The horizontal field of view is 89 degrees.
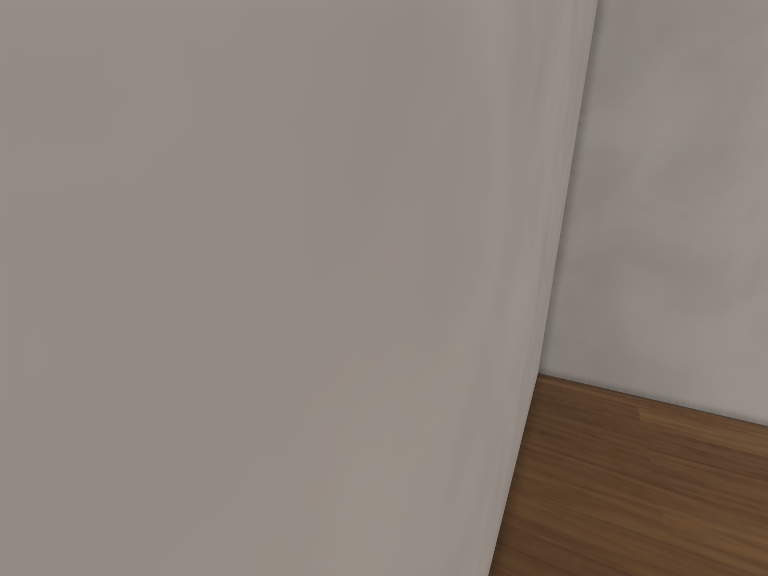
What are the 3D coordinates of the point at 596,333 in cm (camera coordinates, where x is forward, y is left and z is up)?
(170.8, -92.9, -19.9)

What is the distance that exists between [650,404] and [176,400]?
78.70 inches

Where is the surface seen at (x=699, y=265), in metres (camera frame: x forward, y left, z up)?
(1.488, -1.201, 0.086)

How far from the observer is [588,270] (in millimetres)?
1663

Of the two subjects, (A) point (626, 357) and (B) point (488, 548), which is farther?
(A) point (626, 357)

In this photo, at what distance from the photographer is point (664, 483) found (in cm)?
121.1

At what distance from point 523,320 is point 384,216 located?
626 mm

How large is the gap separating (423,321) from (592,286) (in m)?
1.72

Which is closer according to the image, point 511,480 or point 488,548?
point 488,548

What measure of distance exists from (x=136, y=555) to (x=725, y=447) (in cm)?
189.0

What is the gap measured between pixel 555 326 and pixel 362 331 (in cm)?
183.0

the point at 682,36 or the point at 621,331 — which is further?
the point at 621,331

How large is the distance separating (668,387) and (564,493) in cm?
83.2

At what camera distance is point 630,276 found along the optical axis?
1.60 meters

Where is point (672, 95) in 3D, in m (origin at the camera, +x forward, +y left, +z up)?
(1.404, -1.036, 0.692)

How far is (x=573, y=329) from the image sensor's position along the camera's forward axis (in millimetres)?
1747

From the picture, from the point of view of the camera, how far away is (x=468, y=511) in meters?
0.44

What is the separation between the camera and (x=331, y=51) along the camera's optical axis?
0.314 ft

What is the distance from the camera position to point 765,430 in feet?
4.88

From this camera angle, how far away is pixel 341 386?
12.7 cm

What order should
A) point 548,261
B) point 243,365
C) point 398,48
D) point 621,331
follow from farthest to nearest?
point 621,331
point 548,261
point 398,48
point 243,365

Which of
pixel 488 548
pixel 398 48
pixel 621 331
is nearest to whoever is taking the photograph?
pixel 398 48

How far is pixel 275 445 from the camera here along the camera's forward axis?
0.329 ft
